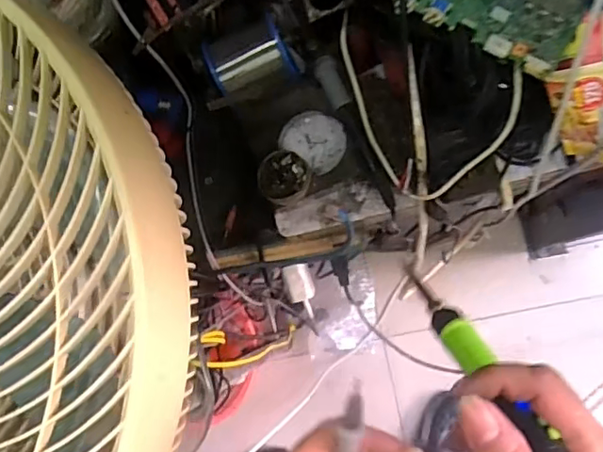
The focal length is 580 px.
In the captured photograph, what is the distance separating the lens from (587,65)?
0.415m

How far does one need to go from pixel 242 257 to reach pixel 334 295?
0.659m

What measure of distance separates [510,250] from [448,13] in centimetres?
96.6

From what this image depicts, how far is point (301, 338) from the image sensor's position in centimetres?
124.5

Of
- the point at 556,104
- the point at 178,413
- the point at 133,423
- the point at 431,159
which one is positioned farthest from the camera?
the point at 431,159

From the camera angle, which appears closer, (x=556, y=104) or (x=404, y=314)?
(x=556, y=104)

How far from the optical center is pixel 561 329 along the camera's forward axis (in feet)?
4.241

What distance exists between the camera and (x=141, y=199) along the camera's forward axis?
9.96 inches

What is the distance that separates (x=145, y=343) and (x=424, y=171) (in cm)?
32.1

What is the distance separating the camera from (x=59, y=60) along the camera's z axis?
257 mm

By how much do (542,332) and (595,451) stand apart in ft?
3.614

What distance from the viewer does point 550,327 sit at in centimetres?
129.6

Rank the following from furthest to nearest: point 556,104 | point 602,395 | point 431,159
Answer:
point 602,395
point 431,159
point 556,104

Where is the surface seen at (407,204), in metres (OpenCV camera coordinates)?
(0.096, -0.019, 0.525)

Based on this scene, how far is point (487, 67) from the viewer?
43.0cm

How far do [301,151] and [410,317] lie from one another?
0.825 metres

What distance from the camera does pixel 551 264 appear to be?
129.2 centimetres

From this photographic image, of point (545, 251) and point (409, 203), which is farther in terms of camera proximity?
point (545, 251)

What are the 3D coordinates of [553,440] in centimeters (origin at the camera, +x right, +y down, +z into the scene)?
(12.3, 10.5, 28.4)

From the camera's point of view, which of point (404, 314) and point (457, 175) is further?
point (404, 314)

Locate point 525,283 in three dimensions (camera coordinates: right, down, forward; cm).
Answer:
(49.9, 12.9, 129.6)

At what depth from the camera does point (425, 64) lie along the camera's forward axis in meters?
0.471

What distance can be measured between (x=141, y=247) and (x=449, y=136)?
0.325m
